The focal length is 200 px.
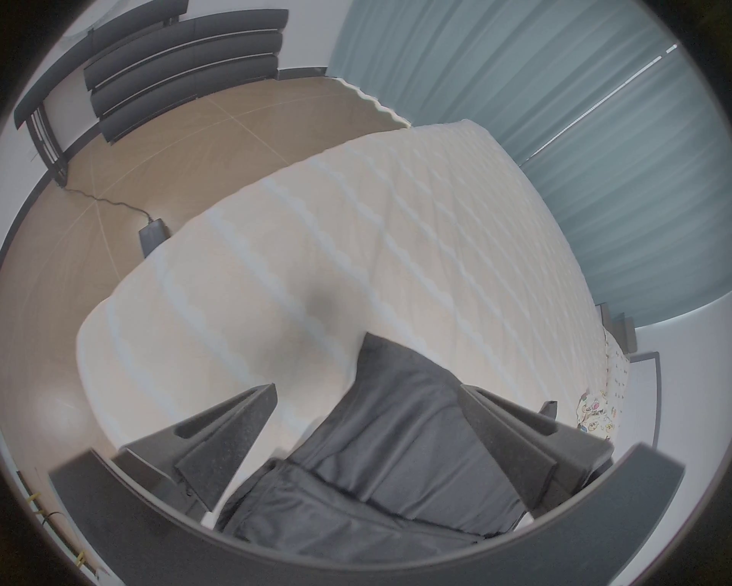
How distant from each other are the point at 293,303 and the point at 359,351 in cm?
8.3

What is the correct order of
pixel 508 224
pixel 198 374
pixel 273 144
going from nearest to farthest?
pixel 198 374
pixel 508 224
pixel 273 144

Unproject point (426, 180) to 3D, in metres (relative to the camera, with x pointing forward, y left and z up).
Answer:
(0.332, -0.115, 0.211)

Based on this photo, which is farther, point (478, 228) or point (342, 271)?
point (478, 228)

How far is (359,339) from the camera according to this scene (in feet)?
0.669

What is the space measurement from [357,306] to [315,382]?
8.9 cm

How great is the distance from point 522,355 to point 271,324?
42.4 centimetres

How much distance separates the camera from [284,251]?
0.641 ft

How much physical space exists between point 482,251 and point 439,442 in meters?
0.323

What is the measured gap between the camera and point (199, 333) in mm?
144

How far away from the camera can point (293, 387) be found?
168 millimetres

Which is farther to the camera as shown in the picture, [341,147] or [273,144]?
[273,144]

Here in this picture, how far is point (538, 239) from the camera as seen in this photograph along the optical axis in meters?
0.508

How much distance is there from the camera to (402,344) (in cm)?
22.2

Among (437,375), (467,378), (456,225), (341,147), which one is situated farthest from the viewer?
(456,225)

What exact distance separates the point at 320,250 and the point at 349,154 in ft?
0.596

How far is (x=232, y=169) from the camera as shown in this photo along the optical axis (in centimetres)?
64.6

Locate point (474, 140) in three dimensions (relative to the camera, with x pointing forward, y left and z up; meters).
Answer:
(0.569, -0.414, 0.575)

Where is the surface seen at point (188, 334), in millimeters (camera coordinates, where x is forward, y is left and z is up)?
(139, 158, -37)

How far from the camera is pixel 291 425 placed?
0.510 ft

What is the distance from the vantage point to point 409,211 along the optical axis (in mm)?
286

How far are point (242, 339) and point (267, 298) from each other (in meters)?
0.045

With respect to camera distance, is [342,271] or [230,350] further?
[342,271]
